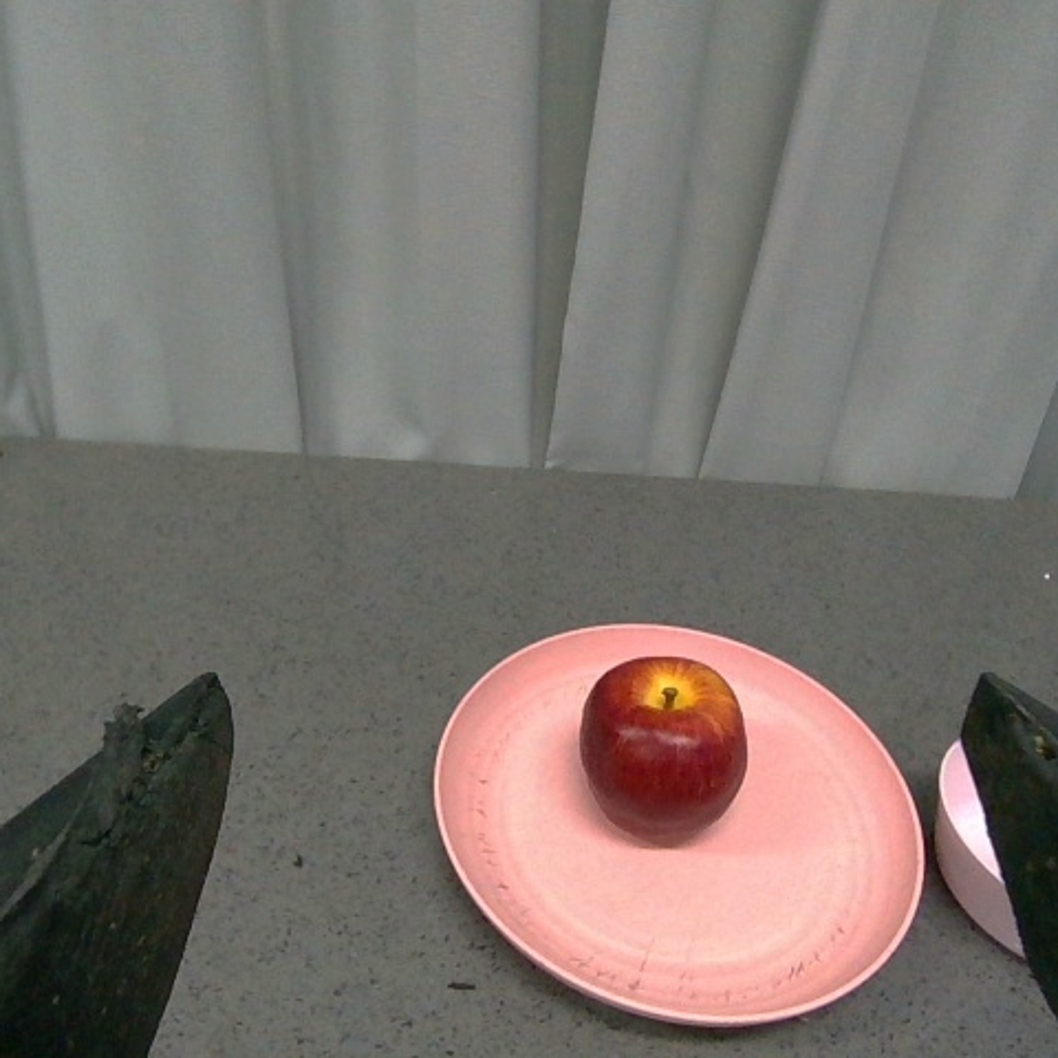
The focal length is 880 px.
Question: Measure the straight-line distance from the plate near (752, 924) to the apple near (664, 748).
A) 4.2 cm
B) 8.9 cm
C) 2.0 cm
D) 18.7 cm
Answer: B

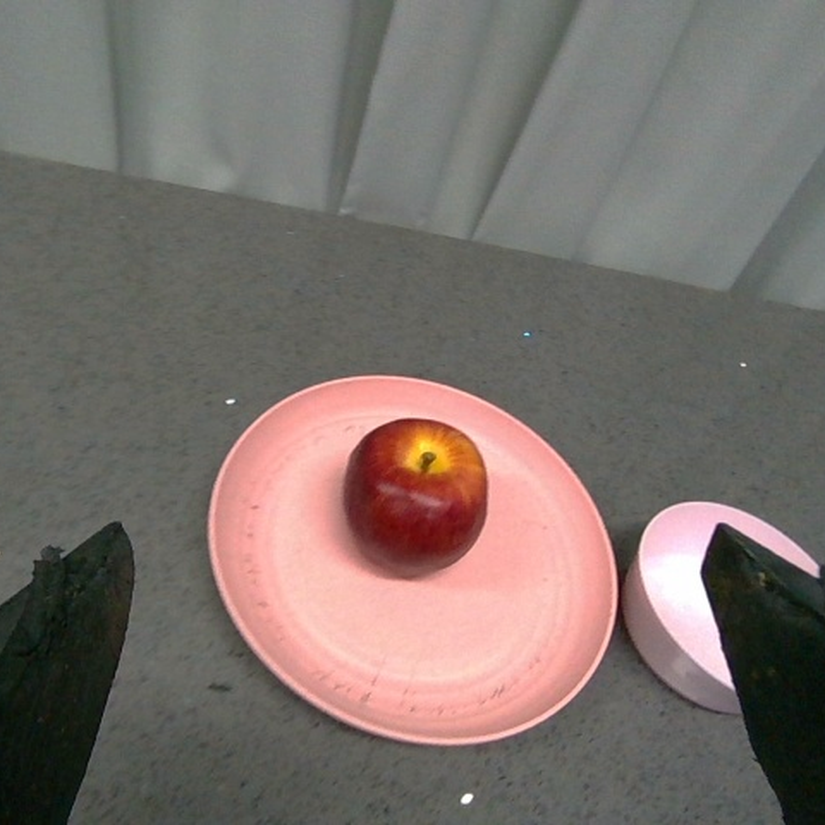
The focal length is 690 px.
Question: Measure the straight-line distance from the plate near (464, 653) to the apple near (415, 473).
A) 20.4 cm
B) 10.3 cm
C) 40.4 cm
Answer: B

